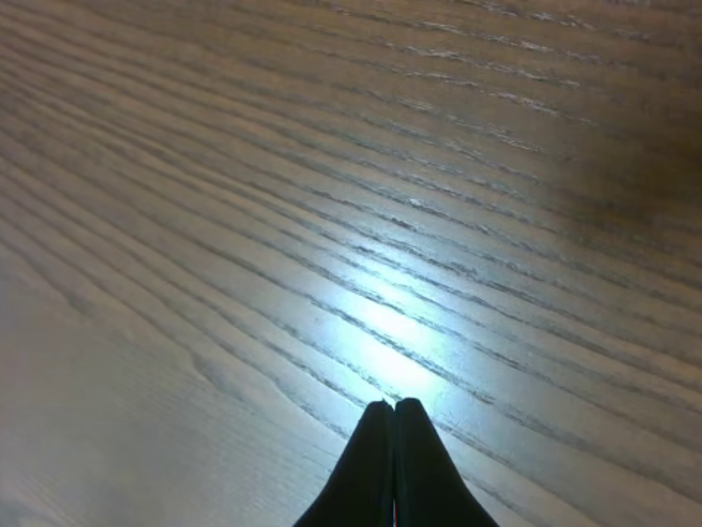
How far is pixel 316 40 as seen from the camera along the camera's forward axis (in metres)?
0.137

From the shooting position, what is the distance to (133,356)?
229 mm

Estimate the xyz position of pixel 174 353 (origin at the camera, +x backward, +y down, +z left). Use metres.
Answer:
(-0.213, 0.039, 0.076)

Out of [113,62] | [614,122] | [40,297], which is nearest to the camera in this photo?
[614,122]

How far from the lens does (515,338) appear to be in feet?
0.442

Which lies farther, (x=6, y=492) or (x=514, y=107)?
(x=6, y=492)

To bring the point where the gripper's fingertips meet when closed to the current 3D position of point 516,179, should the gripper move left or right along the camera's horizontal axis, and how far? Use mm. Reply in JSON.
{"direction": "right", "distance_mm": 36}

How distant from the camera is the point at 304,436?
0.190m

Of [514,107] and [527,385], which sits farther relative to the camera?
[527,385]

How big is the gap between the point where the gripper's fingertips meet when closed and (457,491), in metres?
0.035

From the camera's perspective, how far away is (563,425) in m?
0.136

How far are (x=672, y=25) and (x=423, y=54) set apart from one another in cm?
5.7

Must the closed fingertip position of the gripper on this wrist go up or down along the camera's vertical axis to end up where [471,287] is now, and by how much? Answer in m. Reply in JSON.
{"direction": "up", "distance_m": 0.027}

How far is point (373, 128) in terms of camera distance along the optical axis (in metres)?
0.137

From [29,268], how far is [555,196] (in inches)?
9.85

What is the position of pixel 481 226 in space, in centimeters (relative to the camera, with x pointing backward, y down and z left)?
(-13.1, -1.0, -3.7)

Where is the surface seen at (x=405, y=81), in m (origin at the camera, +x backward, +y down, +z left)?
(-0.128, -0.050, -0.015)

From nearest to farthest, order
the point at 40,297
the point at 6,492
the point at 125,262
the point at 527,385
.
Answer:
the point at 527,385 → the point at 125,262 → the point at 40,297 → the point at 6,492

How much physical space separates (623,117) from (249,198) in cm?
11.7

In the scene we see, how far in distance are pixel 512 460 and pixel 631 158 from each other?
98mm

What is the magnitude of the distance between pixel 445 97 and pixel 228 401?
0.499 feet

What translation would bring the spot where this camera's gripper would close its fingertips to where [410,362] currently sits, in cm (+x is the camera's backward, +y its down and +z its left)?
(-6.0, -0.2, -1.2)

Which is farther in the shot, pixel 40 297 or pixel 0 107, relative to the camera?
pixel 40 297

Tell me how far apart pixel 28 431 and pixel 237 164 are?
0.257m

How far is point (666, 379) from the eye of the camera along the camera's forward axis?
11.8cm

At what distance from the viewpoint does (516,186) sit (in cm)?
12.2

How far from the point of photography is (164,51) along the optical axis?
165mm
